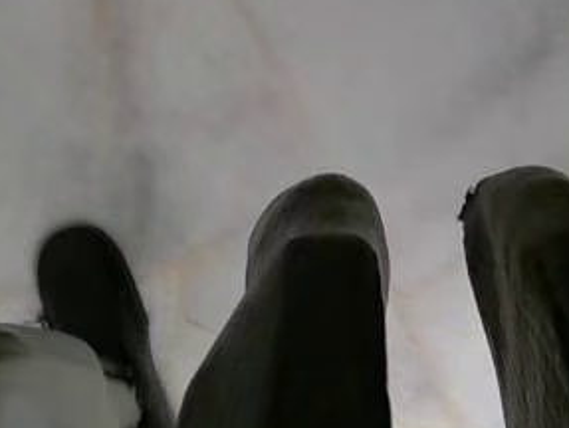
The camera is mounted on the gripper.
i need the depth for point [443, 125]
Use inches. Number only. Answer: 26.4
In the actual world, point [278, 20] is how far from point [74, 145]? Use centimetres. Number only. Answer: 19.5
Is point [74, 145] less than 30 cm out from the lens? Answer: Nope
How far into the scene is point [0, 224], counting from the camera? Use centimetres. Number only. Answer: 65.0
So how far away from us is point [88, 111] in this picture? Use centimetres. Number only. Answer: 64.8
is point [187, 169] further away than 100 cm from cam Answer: Nope
